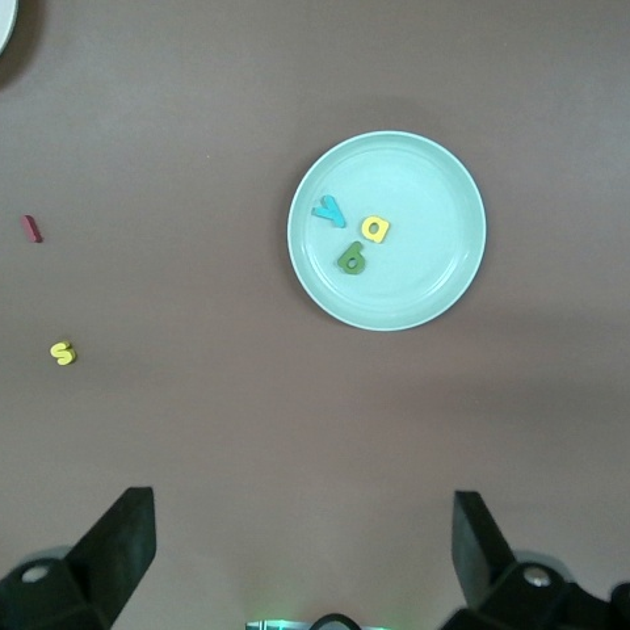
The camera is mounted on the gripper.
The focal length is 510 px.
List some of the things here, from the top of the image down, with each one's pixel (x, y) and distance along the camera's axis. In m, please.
- yellow letter: [374, 229], 0.525 m
- turquoise plate: [386, 231], 0.526 m
- yellow letter: [63, 352], 0.557 m

